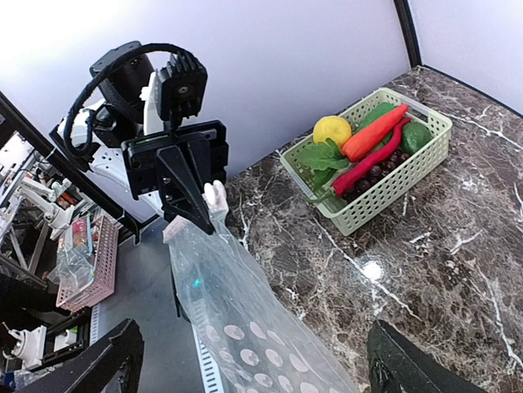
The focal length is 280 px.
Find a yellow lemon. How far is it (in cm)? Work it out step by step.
Location: (333, 130)
Endpoints: (313, 126), (351, 134)
Span in the image = sqrt((351 - 313)**2 + (134 - 126)**2) = 39 px
True span ~ 7.4 cm
Distance = focal length * true span / span in the image = 280 * 7.4 / 39 = 53.1 cm
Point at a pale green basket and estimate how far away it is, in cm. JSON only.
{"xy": [409, 175], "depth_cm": 43.4}
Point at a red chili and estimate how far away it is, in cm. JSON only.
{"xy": [368, 162], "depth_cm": 44.7}
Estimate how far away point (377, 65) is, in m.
0.699
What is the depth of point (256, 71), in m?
0.640
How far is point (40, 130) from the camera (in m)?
0.560
